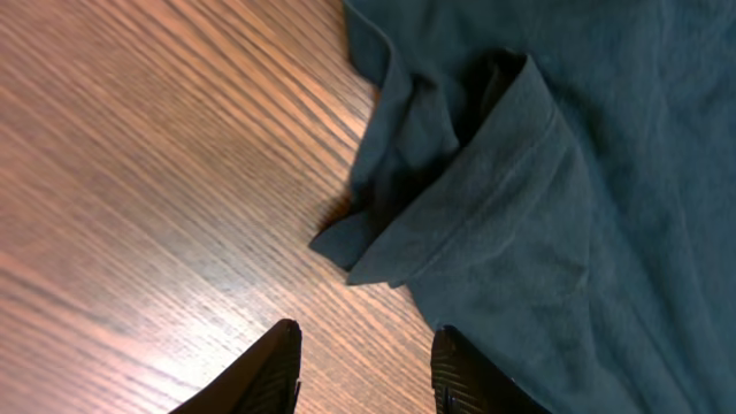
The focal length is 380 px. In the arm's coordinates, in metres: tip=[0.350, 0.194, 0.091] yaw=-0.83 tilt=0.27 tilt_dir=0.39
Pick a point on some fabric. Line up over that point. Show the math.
Fabric: at (543, 176)
Going straight down, the gripper lands at: (349, 236)
Error right in the picture ≈ 0.094 m
Error up in the picture ≈ 0.032 m
Picture right, in the arm's axes = (cos(yaw), sin(yaw)) = (cos(-0.83), sin(-0.83)) = (0.675, -0.738)
Picture up, in the arm's axes = (-sin(yaw), cos(yaw)) = (0.738, 0.675)
Move = error right × picture right + error up × picture up = 0.094 × (0.675, -0.738) + 0.032 × (0.738, 0.675) = (0.087, -0.048) m
New position = tip + move = (0.350, 0.194) + (0.087, -0.048) = (0.437, 0.146) m
Distance to move = √(0.087² + (-0.048)²) = 0.099 m
Lined up before moving (within 0.02 m)? 0.099 ≥ 0.02, so no
